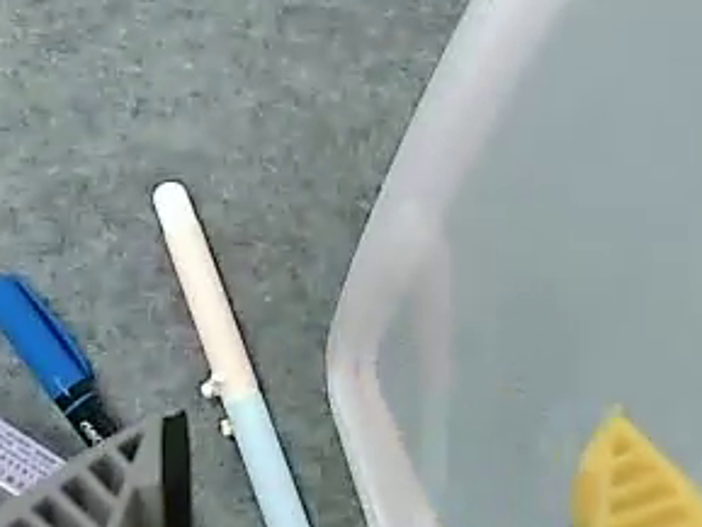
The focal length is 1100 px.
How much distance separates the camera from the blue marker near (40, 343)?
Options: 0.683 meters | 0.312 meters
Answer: 0.312 meters
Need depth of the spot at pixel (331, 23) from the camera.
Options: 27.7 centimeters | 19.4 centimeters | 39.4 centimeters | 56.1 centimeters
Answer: 39.4 centimeters
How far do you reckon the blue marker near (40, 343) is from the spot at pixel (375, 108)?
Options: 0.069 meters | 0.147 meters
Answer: 0.147 meters
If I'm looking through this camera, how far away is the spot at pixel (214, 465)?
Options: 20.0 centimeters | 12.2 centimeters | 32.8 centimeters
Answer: 32.8 centimeters
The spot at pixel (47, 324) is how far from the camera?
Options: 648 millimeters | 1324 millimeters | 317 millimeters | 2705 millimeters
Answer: 317 millimeters
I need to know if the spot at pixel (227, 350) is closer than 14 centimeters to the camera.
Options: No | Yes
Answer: No
